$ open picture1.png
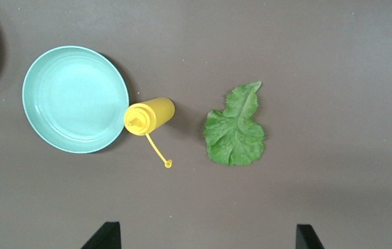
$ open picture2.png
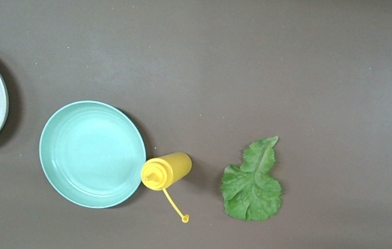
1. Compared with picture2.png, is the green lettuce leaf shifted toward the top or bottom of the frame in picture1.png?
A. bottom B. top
B.
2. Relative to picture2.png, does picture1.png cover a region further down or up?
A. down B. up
A.
